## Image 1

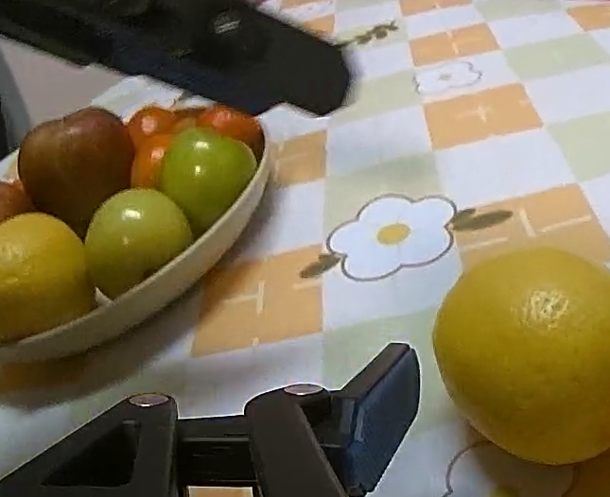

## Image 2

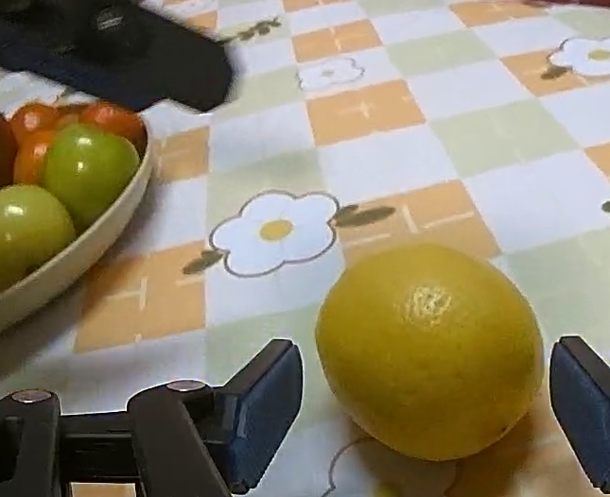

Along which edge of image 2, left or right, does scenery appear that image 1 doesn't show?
right
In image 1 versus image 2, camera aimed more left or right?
left
